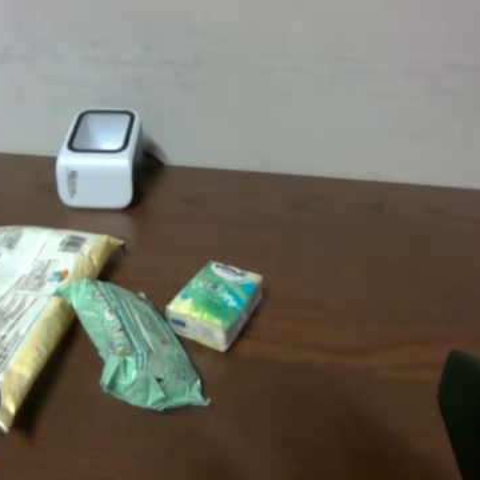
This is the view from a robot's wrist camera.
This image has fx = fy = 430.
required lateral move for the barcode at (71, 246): left
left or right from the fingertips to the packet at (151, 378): left
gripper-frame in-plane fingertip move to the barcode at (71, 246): 4.9 in left, 3.5 in down
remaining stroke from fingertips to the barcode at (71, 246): 10.3 in
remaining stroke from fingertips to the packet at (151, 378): 4.9 in
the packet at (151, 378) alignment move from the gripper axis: 1.5 in left, 4.3 in down
